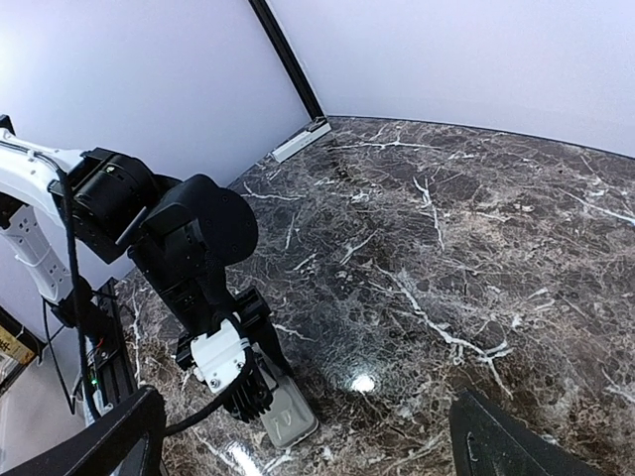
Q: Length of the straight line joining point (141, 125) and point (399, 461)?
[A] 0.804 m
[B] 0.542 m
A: [A] 0.804 m
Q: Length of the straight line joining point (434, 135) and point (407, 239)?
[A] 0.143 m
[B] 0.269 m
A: [B] 0.269 m
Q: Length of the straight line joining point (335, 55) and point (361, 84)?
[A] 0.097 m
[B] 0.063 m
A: [A] 0.097 m
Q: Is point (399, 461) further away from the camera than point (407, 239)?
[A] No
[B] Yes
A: [A] No
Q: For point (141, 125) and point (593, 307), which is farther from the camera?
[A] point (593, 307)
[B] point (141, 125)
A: [B] point (141, 125)
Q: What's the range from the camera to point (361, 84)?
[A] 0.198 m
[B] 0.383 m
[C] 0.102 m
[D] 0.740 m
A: [D] 0.740 m
